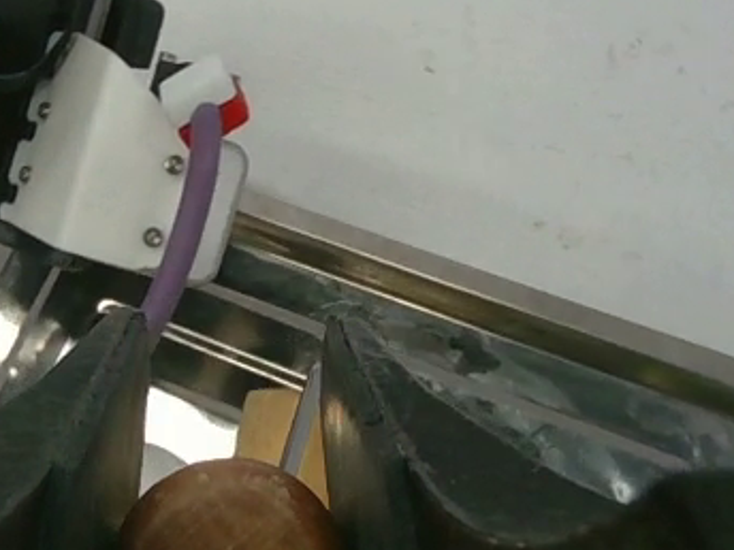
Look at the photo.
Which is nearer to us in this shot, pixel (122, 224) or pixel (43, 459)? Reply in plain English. Of pixel (122, 224) and pixel (43, 459), the camera is closer to pixel (43, 459).
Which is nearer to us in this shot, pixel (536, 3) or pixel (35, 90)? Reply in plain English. Of pixel (536, 3) and pixel (35, 90), the camera is closer to pixel (35, 90).
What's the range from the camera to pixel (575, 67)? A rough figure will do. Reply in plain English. From the lens, pixel (575, 67) is about 414 mm away.
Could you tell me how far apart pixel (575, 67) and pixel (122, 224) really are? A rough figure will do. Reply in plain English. A string stretched from pixel (575, 67) to pixel (122, 224) would measure 244 mm.
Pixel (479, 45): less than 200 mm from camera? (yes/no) no
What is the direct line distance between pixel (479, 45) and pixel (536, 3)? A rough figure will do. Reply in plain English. distance from pixel (479, 45) to pixel (536, 3) is roughly 34 mm
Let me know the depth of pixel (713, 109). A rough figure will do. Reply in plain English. Pixel (713, 109) is at a depth of 407 mm.
